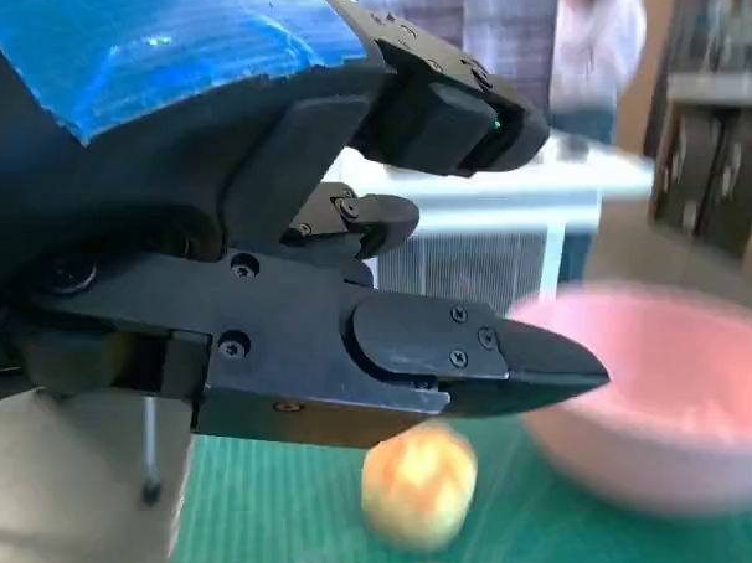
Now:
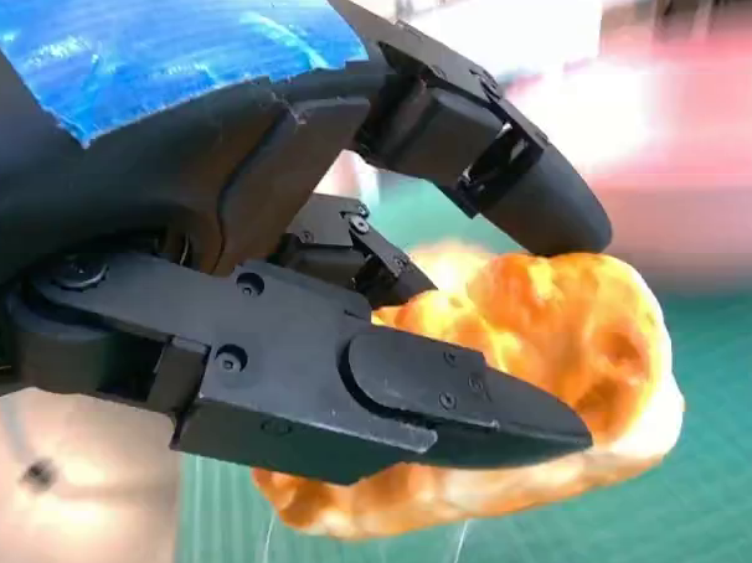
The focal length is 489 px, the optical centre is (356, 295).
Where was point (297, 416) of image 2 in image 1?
moved
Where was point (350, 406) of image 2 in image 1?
moved
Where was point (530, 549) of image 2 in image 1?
out of view
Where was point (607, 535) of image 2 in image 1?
out of view
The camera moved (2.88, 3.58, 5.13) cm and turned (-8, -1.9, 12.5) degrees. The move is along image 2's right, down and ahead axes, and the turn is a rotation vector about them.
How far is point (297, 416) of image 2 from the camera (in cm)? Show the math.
In image 1: it moved, so can't triangulate
Estimated depth ≈ 6.7 cm
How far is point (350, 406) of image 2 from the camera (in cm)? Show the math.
In image 1: it moved, so can't triangulate
Estimated depth ≈ 7.2 cm
